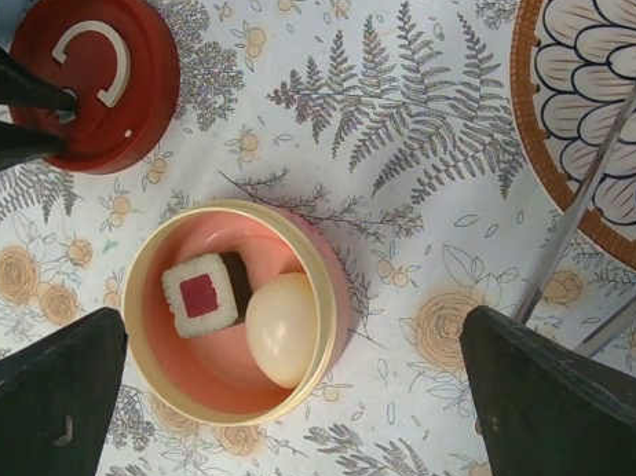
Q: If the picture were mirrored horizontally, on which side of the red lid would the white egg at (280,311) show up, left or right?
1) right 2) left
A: 2) left
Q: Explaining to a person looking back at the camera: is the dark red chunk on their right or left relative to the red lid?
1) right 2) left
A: 2) left
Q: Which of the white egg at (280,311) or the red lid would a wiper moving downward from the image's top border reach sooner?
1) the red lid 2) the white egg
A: 1) the red lid
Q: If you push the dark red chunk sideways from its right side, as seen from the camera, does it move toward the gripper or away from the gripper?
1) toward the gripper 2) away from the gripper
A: 2) away from the gripper
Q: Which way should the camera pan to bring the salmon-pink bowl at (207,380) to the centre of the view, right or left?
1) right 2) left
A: 2) left
